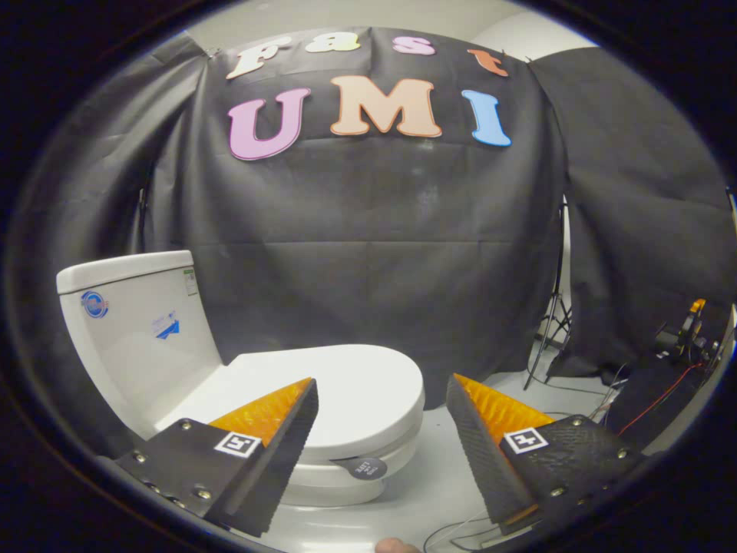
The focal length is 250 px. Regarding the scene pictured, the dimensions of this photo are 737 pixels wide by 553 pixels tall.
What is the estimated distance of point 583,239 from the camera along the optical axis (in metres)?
0.677

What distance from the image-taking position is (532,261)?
0.740 meters

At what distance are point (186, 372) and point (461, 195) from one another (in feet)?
2.933

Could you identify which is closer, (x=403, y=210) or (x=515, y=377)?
(x=403, y=210)

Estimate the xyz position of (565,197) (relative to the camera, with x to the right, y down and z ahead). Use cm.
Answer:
(74.5, -36.2, 70.3)

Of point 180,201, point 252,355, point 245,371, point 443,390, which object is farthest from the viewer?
point 443,390

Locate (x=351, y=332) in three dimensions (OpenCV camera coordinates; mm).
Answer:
(-56, 200, 774)

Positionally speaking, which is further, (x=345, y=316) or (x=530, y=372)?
(x=530, y=372)

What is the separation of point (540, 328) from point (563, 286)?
26.7cm

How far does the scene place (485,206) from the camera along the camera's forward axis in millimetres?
694

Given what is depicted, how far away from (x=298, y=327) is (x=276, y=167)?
0.582 m

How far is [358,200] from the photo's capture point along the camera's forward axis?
0.706m

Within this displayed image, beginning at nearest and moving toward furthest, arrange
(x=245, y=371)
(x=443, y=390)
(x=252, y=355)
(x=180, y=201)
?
(x=245, y=371) → (x=252, y=355) → (x=180, y=201) → (x=443, y=390)

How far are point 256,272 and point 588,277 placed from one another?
118.5cm

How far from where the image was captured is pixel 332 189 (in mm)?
698

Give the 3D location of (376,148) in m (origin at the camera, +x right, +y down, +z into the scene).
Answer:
(0.017, -0.445, 0.673)

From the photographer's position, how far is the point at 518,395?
723 millimetres

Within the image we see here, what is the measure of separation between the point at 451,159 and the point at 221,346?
1.075 metres

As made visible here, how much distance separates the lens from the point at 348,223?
0.716 m

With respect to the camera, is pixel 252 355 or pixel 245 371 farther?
pixel 252 355

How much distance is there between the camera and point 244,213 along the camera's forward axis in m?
0.700

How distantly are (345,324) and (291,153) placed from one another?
64.2cm

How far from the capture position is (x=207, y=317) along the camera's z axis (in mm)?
758
